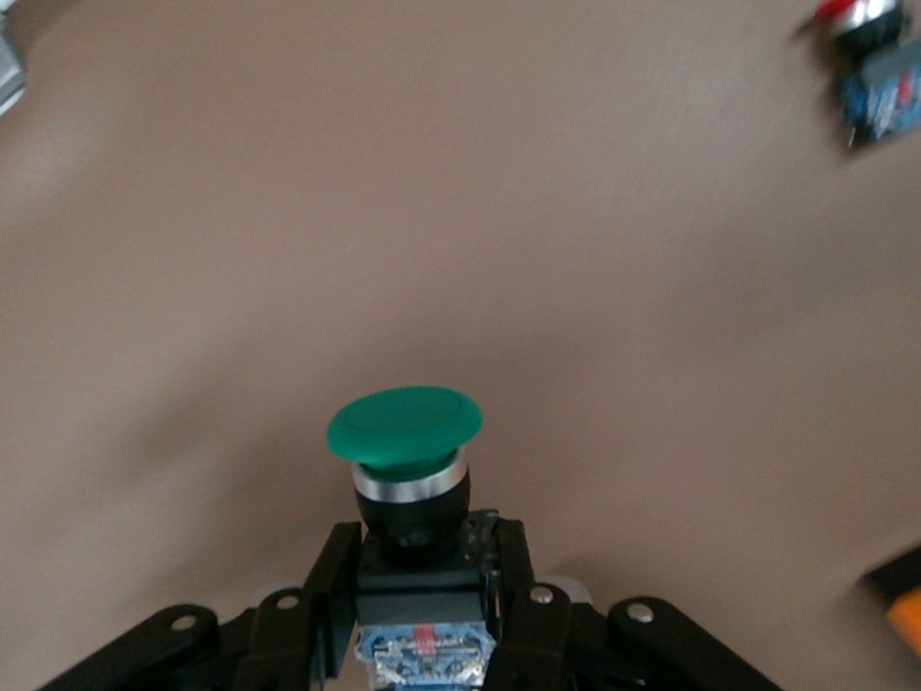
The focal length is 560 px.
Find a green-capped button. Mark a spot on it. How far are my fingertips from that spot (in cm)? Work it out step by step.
Where the fingertips would meet: at (427, 550), depth ≈ 16.4 cm
Green-capped button: at (405, 432), depth ≈ 14.3 cm
Ahead = object depth - fingertip depth = 14.3 - 16.4 = -2.1 cm
Right of the fingertips ≈ -0.4 cm
Down from the fingertips ≈ -3.8 cm
Straight-line distance = √(ahead² + right² + down²) = √((-2.1)² + (-0.4)² + (-3.8)²) = 4.4 cm
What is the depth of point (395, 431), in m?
0.144
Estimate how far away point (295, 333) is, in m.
0.381
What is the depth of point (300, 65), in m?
0.350
